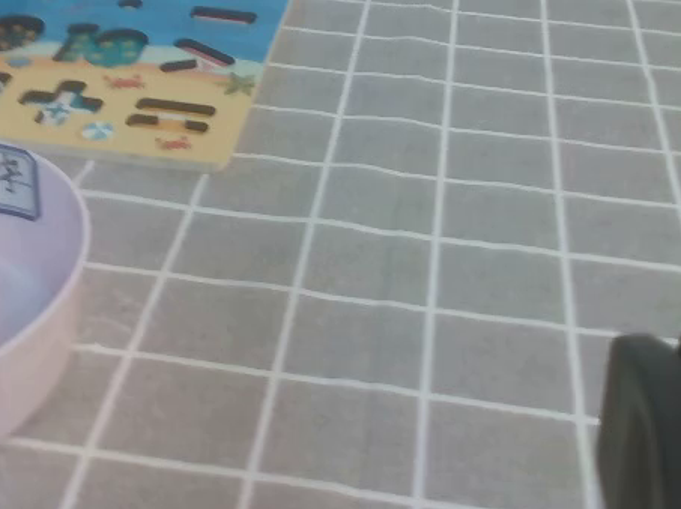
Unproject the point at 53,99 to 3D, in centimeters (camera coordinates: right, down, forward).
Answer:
(-11.7, -6.3, 36.7)

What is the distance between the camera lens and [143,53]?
39.7 centimetres

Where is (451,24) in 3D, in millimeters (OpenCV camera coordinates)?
(54, -112, 440)

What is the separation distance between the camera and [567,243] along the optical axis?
0.321m

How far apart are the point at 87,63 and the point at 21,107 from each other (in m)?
0.040

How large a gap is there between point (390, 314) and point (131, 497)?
98mm

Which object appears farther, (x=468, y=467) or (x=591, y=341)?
(x=591, y=341)

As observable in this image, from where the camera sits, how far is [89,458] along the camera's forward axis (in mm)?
248

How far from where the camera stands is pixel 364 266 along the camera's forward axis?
309 millimetres

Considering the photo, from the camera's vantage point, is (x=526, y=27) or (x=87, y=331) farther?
(x=526, y=27)

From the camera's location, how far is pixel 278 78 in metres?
0.397

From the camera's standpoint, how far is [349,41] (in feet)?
1.389

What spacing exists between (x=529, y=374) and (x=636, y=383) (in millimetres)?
173

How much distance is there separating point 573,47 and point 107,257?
0.793ft

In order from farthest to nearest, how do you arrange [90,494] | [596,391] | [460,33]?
[460,33], [596,391], [90,494]

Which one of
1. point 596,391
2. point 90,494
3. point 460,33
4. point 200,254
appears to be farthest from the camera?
point 460,33

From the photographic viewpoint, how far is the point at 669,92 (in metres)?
0.397

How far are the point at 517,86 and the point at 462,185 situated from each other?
79 millimetres

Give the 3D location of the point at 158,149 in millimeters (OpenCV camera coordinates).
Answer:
(-71, -41, 350)

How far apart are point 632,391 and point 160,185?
25.8 centimetres

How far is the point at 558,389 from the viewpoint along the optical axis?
271 millimetres

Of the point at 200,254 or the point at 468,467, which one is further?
the point at 200,254

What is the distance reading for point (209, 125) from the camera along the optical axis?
36.0cm
